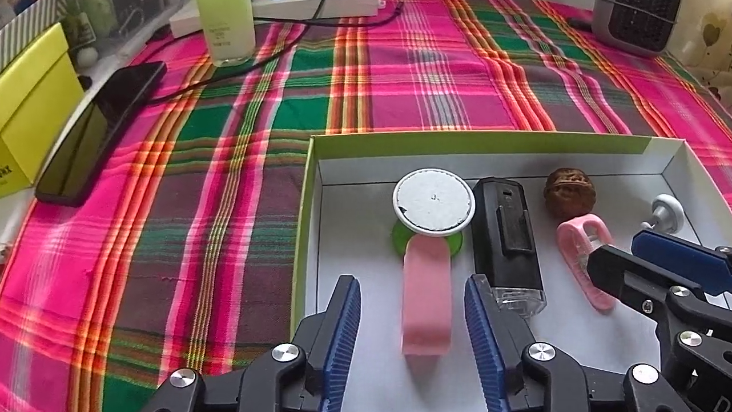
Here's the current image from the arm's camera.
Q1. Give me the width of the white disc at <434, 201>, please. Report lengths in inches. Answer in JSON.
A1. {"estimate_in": 1.3}

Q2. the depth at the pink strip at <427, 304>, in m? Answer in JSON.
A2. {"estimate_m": 0.125}

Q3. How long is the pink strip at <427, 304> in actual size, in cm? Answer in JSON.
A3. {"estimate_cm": 4.7}

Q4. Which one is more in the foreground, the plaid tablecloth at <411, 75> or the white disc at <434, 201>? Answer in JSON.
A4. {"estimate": "white disc"}

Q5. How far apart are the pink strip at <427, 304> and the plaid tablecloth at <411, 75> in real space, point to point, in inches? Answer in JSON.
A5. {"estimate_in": 7.7}

